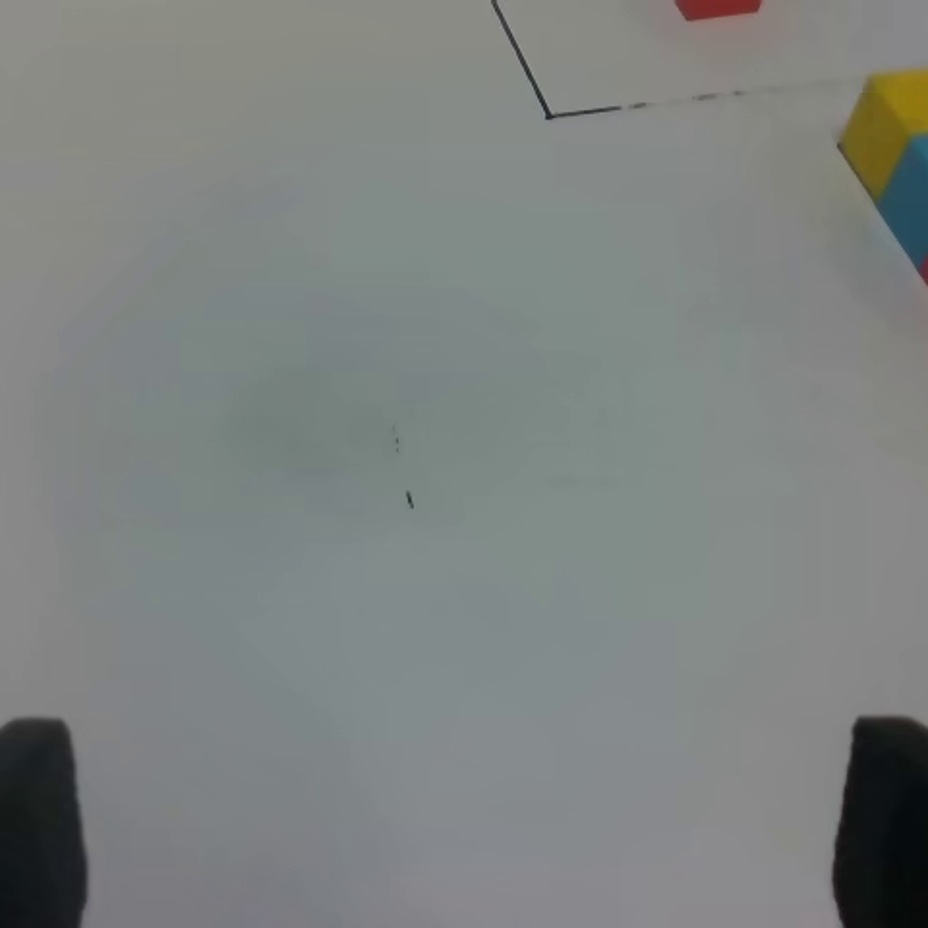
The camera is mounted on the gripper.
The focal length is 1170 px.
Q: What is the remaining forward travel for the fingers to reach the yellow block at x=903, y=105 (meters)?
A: approximately 0.407 m
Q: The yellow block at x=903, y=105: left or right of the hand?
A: right
